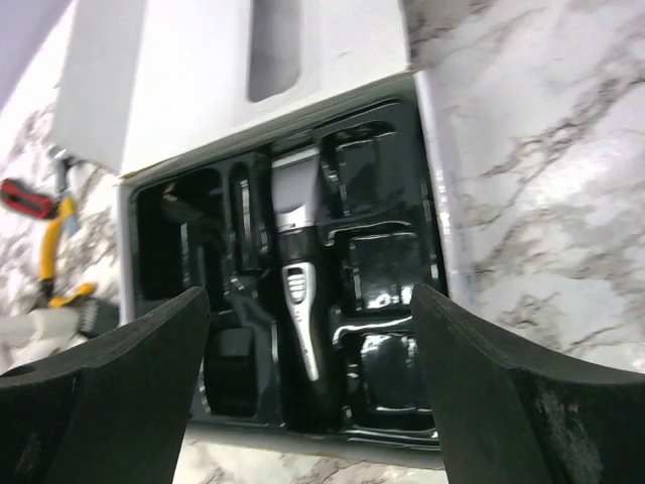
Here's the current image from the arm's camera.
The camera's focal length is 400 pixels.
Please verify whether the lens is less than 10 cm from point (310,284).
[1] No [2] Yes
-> 1
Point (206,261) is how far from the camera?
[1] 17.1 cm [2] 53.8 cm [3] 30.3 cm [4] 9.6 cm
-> 3
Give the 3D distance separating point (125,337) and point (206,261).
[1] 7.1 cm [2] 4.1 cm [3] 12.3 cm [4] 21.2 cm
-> 4
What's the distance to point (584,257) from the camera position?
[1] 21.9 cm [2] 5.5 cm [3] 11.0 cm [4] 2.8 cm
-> 1
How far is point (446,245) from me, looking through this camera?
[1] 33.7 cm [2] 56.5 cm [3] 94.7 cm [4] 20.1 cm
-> 4
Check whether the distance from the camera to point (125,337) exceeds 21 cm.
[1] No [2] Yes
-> 1
